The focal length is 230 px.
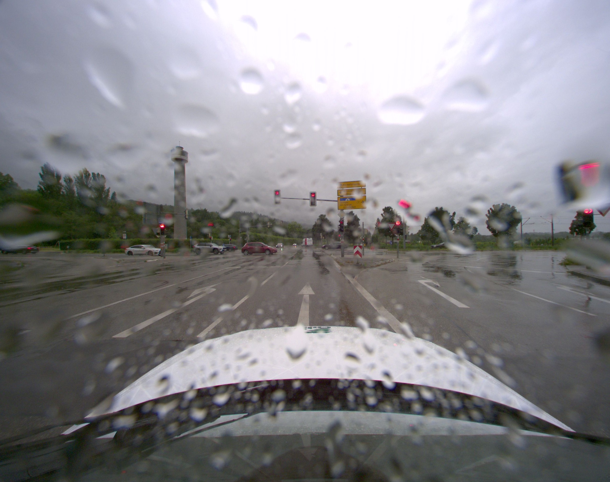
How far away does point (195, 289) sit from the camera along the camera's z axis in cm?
733

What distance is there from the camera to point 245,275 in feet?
33.9

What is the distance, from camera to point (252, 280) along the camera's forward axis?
8896 millimetres

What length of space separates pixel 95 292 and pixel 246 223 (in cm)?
4637

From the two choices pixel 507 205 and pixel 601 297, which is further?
pixel 507 205

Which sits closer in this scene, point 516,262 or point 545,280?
point 545,280

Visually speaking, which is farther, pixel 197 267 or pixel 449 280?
pixel 197 267

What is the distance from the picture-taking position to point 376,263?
45.4ft

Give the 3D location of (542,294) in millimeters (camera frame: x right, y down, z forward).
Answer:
(6646, 1551, 6517)

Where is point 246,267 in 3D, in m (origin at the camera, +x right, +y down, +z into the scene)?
(-3.82, 1.63, 13.82)

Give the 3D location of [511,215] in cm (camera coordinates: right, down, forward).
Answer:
(4026, -468, 4534)

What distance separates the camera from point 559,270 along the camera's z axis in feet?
40.6

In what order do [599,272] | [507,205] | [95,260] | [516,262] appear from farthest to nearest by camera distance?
[507,205], [95,260], [516,262], [599,272]

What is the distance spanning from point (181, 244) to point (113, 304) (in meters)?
57.8

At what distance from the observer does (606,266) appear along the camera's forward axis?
12.9 meters

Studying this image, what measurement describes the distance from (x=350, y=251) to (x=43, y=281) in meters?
15.1

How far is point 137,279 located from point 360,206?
17015 mm

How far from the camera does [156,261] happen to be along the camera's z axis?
19.8 metres

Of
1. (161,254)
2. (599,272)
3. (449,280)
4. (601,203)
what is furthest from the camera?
(161,254)

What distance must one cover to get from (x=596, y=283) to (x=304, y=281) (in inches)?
430

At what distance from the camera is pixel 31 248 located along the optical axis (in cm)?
4167

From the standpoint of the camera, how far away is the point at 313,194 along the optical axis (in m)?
21.2

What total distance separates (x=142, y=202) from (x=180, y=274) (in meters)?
18.7
